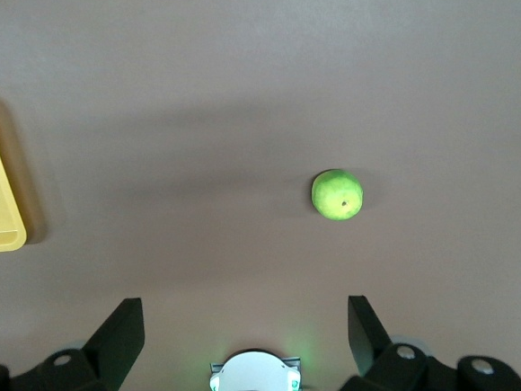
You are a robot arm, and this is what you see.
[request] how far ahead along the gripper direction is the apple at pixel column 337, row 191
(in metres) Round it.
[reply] 0.37
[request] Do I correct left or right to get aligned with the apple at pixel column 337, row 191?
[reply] right
